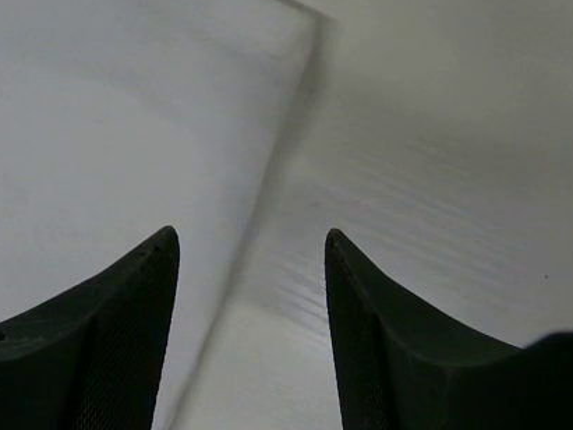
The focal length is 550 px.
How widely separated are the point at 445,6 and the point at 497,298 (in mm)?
110

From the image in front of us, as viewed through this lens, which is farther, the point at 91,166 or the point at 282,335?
the point at 282,335

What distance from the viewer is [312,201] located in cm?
19.6

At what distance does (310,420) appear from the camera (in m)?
0.24

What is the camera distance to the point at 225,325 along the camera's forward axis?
0.714 feet

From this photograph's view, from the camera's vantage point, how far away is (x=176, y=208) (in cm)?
19.7

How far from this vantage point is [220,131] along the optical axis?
186mm

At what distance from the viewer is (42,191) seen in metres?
0.20

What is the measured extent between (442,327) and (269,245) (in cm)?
12.3

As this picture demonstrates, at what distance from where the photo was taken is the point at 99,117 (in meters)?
0.18

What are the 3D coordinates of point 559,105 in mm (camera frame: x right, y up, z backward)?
(91, 37, -181)

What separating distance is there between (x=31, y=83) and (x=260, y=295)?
4.39 inches

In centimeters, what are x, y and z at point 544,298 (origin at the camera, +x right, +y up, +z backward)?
(9.7, -3.1, -21.1)

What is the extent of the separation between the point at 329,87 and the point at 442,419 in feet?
0.46

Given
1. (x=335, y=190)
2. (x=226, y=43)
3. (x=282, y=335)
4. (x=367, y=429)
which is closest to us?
(x=367, y=429)

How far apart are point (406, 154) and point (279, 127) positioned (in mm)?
45

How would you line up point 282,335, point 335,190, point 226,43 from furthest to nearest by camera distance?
point 282,335 → point 335,190 → point 226,43

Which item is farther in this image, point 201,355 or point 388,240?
point 201,355

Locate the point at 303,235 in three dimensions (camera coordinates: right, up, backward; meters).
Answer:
(0.006, -0.007, -0.202)

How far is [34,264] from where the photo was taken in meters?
0.21

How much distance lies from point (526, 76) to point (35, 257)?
0.19 m

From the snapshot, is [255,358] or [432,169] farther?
[255,358]

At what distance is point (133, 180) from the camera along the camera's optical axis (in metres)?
0.19
